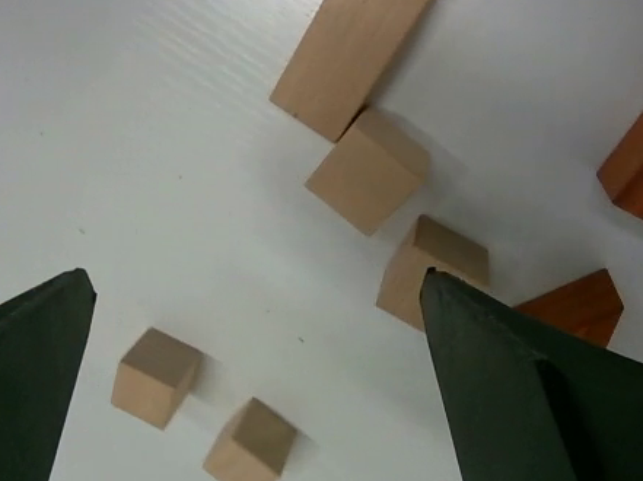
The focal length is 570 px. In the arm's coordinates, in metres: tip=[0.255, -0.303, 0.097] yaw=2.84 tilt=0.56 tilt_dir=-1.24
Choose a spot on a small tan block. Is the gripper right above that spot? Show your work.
Small tan block: pixel (371, 172)
Where the gripper would land: (322, 202)
Gap right in the picture ≈ 0.017 m
Gap up in the picture ≈ 0.013 m
Picture right, in the arm's axes = (cos(yaw), sin(yaw)) = (cos(2.84), sin(2.84)) = (-0.955, 0.297)
Picture up, in the arm's axes = (-sin(yaw), cos(yaw)) = (-0.297, -0.955)
Move = gap right · picture right + gap up · picture up = 0.017 · (-0.955, 0.297) + 0.013 · (-0.297, -0.955) = (-0.020, -0.007) m
Target = tip + move = (0.255, -0.303) + (-0.020, -0.007) = (0.235, -0.310) m
Distance to move = √((-0.020)² + (-0.007)²) = 0.021 m
Lined up (within 0.02 m)? 0.021 ≥ 0.02, so no
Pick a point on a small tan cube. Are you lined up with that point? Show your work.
Small tan cube: pixel (248, 456)
Where the gripper would land: (322, 202)
Gap right in the picture ≈ -0.031 m
Gap up in the picture ≈ -0.129 m
Picture right, in the arm's axes = (cos(yaw), sin(yaw)) = (cos(2.84), sin(2.84)) = (-0.955, 0.297)
Picture up, in the arm's axes = (-sin(yaw), cos(yaw)) = (-0.297, -0.955)
Move = gap right · picture right + gap up · picture up = -0.031 · (-0.955, 0.297) + (-0.129) · (-0.297, -0.955) = (0.068, 0.114) m
Target = tip + move = (0.255, -0.303) + (0.068, 0.114) = (0.323, -0.189) m
Distance to move = √(0.068² + 0.114²) = 0.133 m
Lined up (within 0.02 m)? 0.133 ≥ 0.02, so no
